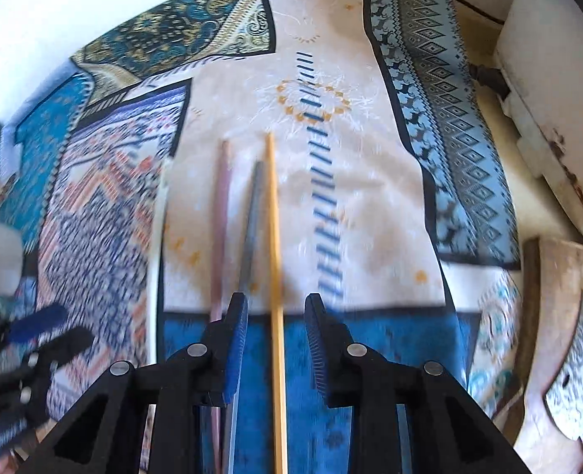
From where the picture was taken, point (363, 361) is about 7.2 centimeters away.
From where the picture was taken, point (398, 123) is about 15.6 centimeters away.
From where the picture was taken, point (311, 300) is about 11.1 centimeters away.
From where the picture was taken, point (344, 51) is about 17.9 centimeters away.
